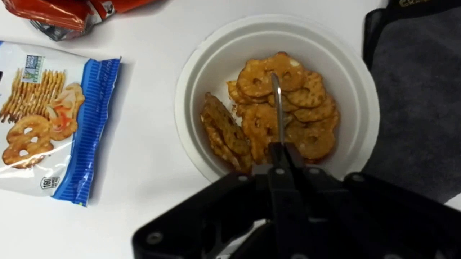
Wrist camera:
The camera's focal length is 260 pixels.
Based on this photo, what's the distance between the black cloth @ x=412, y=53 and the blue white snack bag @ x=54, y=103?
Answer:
I'd say 34.3 cm.
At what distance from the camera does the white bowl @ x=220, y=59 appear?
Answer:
Its depth is about 22.2 cm.
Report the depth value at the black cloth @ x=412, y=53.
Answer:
Approximately 26.6 cm.
